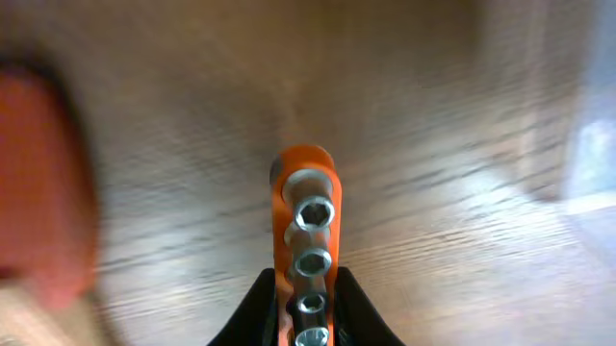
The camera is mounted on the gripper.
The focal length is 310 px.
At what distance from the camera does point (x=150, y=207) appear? 9.9 centimeters
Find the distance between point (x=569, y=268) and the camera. 13.1 centimeters
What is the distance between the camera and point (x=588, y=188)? 10.9 centimeters
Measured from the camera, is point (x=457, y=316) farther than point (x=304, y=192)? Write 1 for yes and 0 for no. 1
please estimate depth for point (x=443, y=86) 8.6 centimeters
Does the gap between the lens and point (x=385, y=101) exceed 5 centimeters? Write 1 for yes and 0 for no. 1
